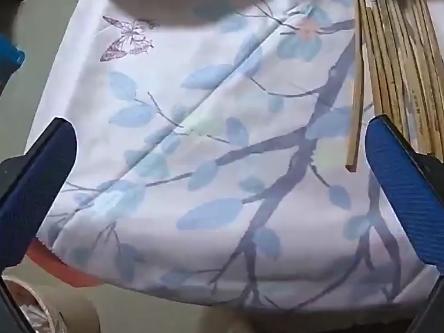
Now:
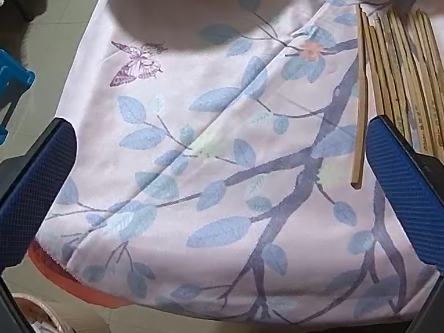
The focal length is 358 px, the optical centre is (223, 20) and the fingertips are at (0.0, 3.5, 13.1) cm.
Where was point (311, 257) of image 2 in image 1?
[305, 242]
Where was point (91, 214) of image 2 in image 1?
[79, 194]
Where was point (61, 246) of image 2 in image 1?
[48, 226]
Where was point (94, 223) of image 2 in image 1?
[81, 202]
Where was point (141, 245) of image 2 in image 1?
[129, 227]
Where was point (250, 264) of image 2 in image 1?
[241, 248]
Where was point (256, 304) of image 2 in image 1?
[247, 290]
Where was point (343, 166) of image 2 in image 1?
[338, 148]
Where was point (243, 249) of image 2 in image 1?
[234, 232]
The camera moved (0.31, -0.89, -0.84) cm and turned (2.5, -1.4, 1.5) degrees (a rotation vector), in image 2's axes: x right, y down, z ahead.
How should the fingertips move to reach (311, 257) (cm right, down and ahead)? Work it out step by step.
Same point in image 1: (305, 242)
Lens distortion: too large to triangulate
Estimated depth ≈ 23.1 cm
Right of the camera ≈ 7.0 cm
Down from the camera ≈ 18.8 cm
Offset = (right, down, depth) - fingertips = (7.0, 18.8, 23.1) - (0.0, 3.5, 13.1) = (7.0, 15.3, 10.0) cm
Would closing now pinch that exact spot? no
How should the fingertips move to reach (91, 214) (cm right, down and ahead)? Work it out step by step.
Same point in image 1: (79, 194)
Lens distortion: too large to triangulate
Estimated depth ≈ 27.8 cm
Right of the camera ≈ -12.1 cm
Down from the camera ≈ 17.9 cm
Offset = (right, down, depth) - fingertips = (-12.1, 17.9, 27.8) - (0.0, 3.5, 13.1) = (-12.1, 14.4, 14.7) cm
Would closing now pinch that exact spot? no
